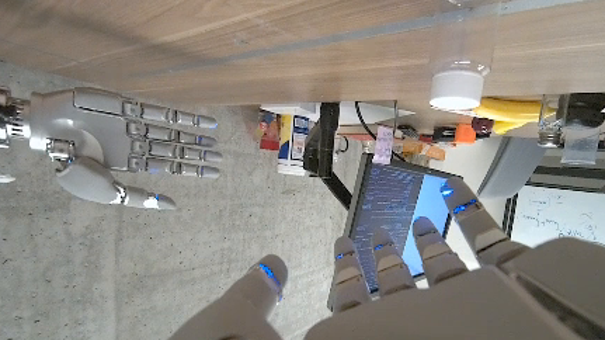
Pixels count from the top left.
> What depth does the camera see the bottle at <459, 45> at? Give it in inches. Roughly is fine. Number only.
9
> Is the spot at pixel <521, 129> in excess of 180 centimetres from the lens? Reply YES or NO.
NO
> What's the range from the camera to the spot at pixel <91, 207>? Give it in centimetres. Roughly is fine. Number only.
89
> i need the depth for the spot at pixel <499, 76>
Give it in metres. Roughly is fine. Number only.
0.40
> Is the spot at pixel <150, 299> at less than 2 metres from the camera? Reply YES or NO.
YES
